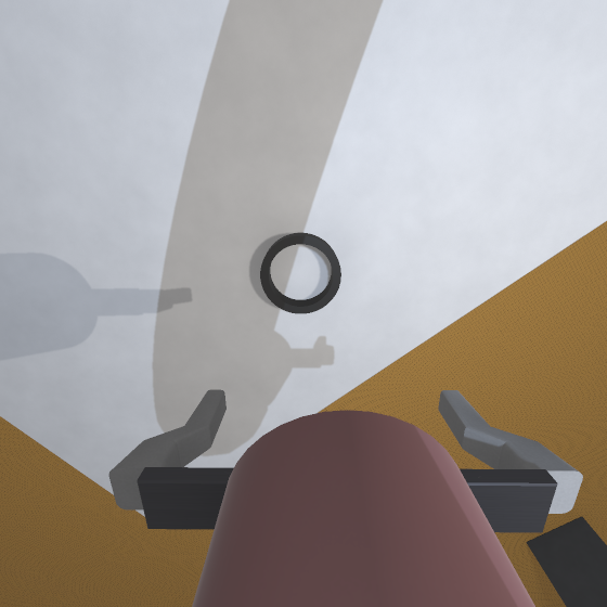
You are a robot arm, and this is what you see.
Which is closer: the spot at pixel (554, 391), the spot at pixel (31, 402)? Reply in plain English.
Answer: The spot at pixel (31, 402), it seems.
What's the camera depth reading for the spot at pixel (206, 245)? A rough figure will do. Reply in plain English.
Answer: It's roughly 38 cm from the lens.
Need to know if the spot at pixel (386, 112) is further from the camera than the spot at pixel (473, 360). True or false?
Answer: false
Range to the spot at pixel (425, 353)? A rough figure will do. Reply in plain English.
Answer: About 116 cm.
What is the depth value of the spot at pixel (98, 522)? A rough figure will do. Reply in plain English.
Answer: Its depth is about 147 cm.
Please determine how far apart the spot at pixel (425, 353) and the spot at pixel (31, 402) are. A rough figure will do. Reply in plain English.
Answer: It's about 110 cm.
distance the spot at pixel (206, 245) and the spot at pixel (554, 391)
A rough figure will do. Reply in plain English.
Answer: Straight line: 143 cm.
